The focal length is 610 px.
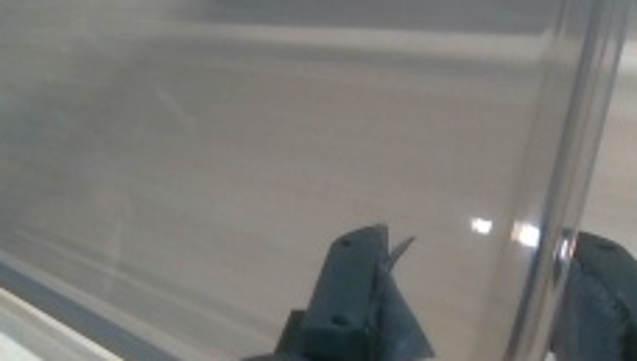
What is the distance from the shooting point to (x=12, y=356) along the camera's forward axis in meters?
0.255

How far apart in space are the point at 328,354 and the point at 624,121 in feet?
0.531

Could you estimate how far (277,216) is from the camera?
242 millimetres

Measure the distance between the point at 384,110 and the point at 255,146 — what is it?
2.39 inches

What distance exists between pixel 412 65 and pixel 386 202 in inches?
2.51

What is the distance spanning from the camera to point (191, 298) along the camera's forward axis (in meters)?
0.237

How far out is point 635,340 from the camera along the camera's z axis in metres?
0.066

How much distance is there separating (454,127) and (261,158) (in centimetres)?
8.6

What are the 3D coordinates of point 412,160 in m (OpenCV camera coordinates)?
(0.035, -0.007, 0.224)

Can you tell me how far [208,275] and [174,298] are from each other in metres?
0.015

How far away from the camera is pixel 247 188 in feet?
0.848

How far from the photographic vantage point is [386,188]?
0.731 feet

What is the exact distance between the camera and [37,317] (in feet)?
0.865

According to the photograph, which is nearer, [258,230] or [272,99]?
[258,230]

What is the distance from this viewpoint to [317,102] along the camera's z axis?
10.55 inches

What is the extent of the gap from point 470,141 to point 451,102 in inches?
0.86

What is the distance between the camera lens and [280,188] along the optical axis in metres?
0.250

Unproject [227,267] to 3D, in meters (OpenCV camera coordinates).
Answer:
(-0.034, 0.033, 0.239)

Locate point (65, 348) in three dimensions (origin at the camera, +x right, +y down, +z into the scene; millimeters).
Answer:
(-95, 65, 245)
